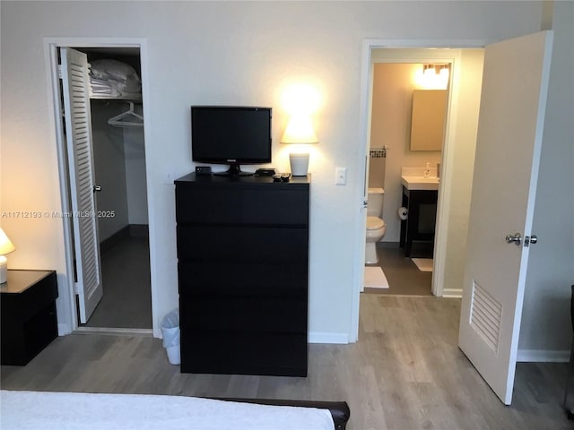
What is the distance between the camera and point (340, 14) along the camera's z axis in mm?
2766

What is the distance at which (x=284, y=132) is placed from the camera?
9.34ft

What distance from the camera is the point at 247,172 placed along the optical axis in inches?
116

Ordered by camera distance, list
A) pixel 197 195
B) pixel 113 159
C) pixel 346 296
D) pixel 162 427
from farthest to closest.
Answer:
pixel 113 159 > pixel 346 296 > pixel 197 195 > pixel 162 427

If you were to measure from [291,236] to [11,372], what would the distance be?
192 centimetres

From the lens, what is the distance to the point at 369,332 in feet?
11.0

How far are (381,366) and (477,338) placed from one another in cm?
61

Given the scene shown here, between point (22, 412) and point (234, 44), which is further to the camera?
point (234, 44)

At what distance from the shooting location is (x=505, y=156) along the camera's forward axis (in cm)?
247

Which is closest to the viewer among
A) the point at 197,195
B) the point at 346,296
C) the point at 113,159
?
the point at 197,195

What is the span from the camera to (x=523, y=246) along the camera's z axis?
229 cm

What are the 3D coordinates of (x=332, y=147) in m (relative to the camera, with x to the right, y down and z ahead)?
(0.29, -0.43, 2.94)

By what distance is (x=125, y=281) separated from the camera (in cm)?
427

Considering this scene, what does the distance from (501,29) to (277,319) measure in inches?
86.4

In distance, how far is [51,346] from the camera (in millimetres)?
3131

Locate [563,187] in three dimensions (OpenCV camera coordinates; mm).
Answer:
(1660, -164, 2758)

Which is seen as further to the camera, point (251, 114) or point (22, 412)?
point (251, 114)

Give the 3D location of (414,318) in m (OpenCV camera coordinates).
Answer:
(1.00, 0.81, 3.58)

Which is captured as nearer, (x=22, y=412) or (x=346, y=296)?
(x=22, y=412)

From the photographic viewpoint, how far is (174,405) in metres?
1.52

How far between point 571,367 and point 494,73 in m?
1.64

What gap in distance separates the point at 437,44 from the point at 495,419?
84.5 inches

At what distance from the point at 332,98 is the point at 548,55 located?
120cm
